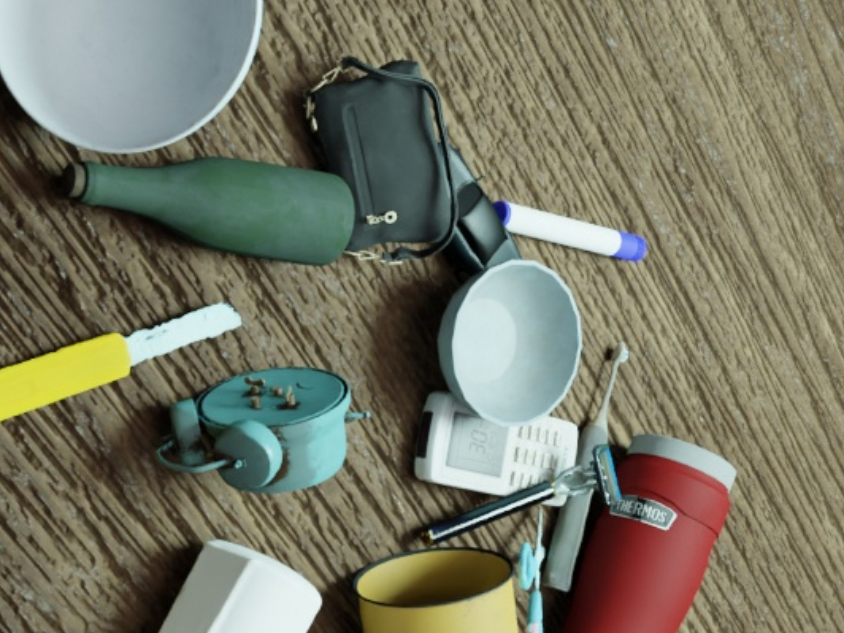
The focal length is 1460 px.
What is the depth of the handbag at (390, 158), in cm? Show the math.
Edge pixels: (353, 57), (416, 259)
True size parallel to the image plane ≈ 12.7 cm
Size in pixels = √((416 − 353)² + (259 − 57)²) = 212 px
Distance from the camera = focal length × true size ÷ size in pixels = 1460 × 12.7 ÷ 212 = 87.5 cm
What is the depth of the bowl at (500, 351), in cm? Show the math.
Edge pixels: (509, 260), (509, 424)
True size parallel to the image plane ≈ 10.6 cm
Size in pixels = 424 − 260 = 164 px
Distance from the camera = focal length × true size ÷ size in pixels = 1460 × 10.6 ÷ 164 = 94.4 cm
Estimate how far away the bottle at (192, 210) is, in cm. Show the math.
Edge pixels: (67, 181), (355, 224)
True size parallel to the image plane ≈ 16.3 cm
Size in pixels = √((355 − 67)² + (224 − 181)²) = 291 px
Distance from the camera = focal length × true size ÷ size in pixels = 1460 × 16.3 ÷ 291 = 81.8 cm
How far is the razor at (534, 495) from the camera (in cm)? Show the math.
Edge pixels: (417, 535), (621, 490)
True size parallel to the image plane ≈ 13.9 cm
Size in pixels = √((621 − 417)² + (535 − 490)²) = 209 px
Distance from the camera = focal length × true size ÷ size in pixels = 1460 × 13.9 ÷ 209 = 97.1 cm
